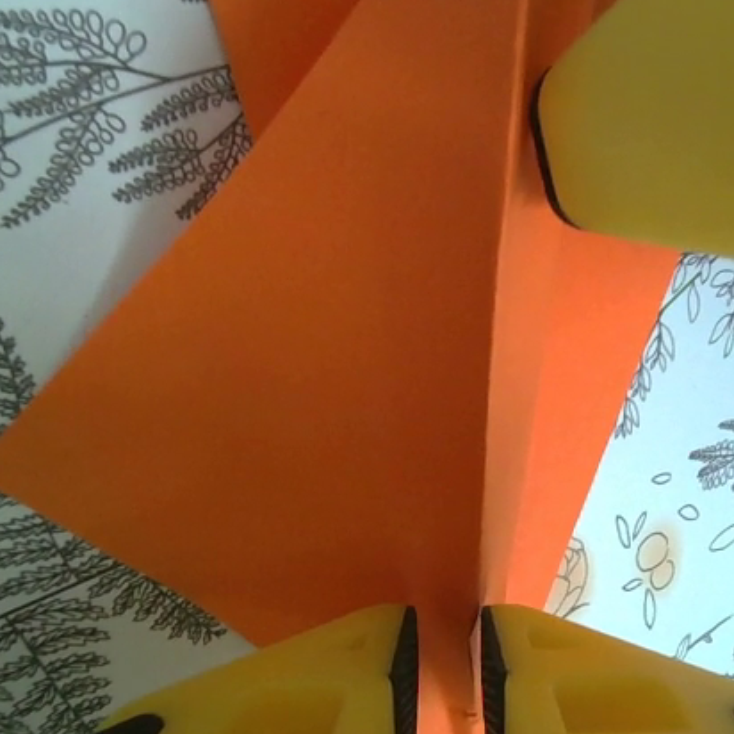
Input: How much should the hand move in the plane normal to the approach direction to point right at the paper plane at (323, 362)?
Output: Left by 0.016 meters, up by 0.035 meters.
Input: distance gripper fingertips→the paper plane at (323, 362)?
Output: 0.040 meters.
